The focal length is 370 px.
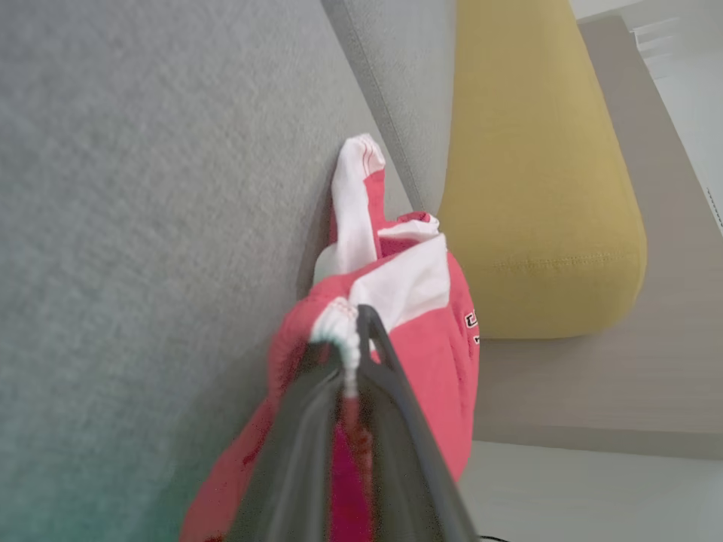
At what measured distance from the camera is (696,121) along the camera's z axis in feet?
4.14

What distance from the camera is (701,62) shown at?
137.7 centimetres

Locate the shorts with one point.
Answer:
(422, 353)

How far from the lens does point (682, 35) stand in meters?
1.46

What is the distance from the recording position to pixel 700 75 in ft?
4.42

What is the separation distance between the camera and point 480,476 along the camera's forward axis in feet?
2.68

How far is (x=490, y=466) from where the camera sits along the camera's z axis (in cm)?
82.3

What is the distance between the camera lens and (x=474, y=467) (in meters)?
0.82

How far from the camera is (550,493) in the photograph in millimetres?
758
